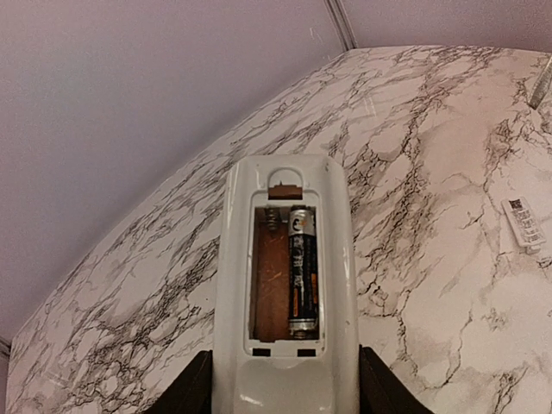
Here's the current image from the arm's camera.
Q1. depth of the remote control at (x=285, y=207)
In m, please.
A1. 0.103 m

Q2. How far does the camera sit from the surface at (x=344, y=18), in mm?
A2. 684 mm

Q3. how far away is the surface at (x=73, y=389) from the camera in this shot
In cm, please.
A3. 24.3 cm

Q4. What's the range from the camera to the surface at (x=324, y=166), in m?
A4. 0.111 m

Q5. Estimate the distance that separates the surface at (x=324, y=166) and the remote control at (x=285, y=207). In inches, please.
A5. 0.9 in

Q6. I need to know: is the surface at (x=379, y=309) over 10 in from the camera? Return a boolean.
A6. false

